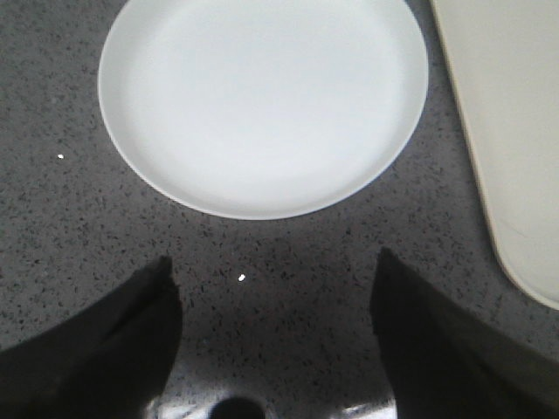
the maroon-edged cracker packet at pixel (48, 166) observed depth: not in frame
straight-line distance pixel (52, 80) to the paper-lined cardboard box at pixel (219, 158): not visible
